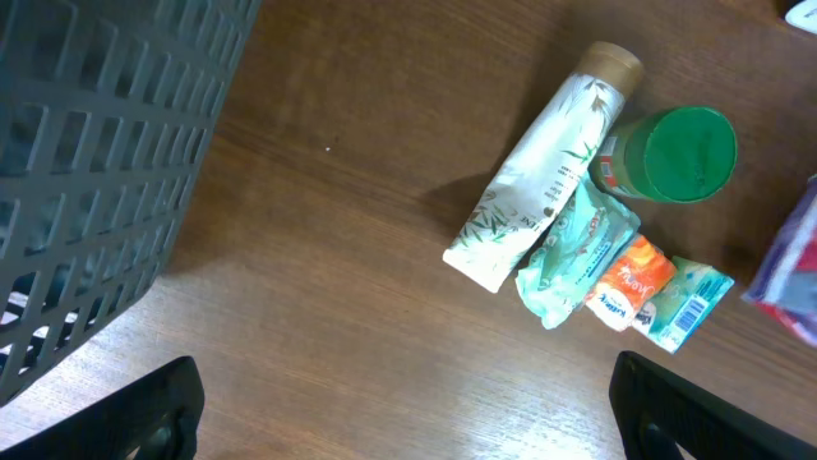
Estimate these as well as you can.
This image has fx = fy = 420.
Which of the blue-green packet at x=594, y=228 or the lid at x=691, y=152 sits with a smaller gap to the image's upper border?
the lid

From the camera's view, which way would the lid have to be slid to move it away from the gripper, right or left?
right

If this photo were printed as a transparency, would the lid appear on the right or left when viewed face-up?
right

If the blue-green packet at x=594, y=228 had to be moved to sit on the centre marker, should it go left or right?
left

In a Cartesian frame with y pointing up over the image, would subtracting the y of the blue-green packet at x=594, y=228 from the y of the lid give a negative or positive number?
positive

